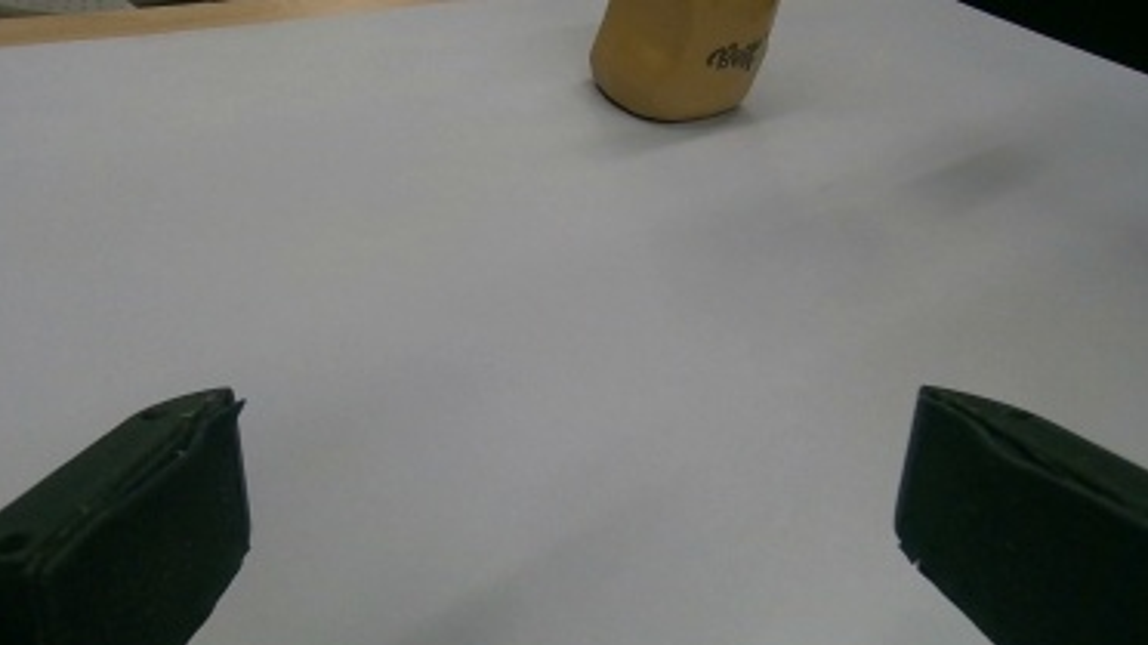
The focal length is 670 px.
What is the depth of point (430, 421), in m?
0.184
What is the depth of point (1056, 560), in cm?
6.7
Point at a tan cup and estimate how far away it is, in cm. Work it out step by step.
Location: (680, 54)
Edges: (590, 61), (760, 61)
Apparent size = 760 − 590 = 170 px
True size ≈ 8.1 cm
Distance from the camera = focal length × true size ÷ apparent size = 670 × 8.1 ÷ 170 = 31.9 cm
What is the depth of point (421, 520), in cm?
16.3
